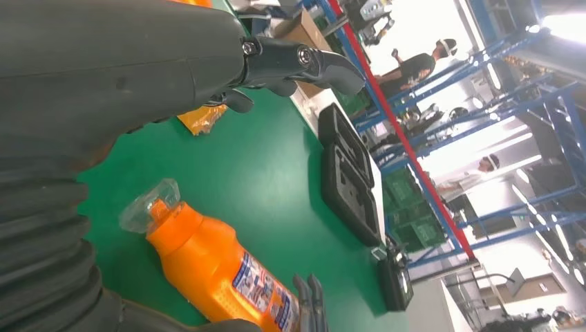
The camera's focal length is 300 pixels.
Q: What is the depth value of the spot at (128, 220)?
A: 30.4 cm
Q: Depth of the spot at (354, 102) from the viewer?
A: 289.9 cm
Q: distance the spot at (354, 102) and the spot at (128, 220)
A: 279.4 cm
